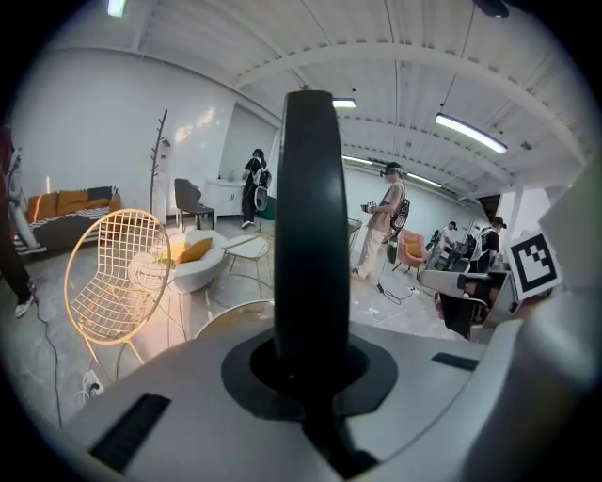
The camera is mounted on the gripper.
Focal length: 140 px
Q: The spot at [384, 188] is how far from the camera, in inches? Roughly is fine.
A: ~194 inches
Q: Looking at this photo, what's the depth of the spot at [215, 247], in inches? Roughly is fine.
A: ~47 inches
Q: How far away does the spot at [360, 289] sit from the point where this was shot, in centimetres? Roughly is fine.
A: ~177 centimetres
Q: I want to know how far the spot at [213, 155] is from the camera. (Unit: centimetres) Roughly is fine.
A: ~237 centimetres
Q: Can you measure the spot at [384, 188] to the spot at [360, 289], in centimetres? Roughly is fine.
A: ~483 centimetres
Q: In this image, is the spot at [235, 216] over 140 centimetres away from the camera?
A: Yes
